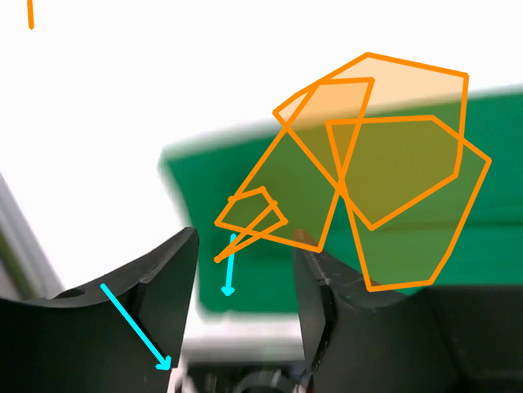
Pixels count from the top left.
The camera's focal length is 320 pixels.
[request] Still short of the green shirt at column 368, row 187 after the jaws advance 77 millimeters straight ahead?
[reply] Yep
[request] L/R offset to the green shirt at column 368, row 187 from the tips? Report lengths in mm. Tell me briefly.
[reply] For the green shirt at column 368, row 187: 104 millimeters right.
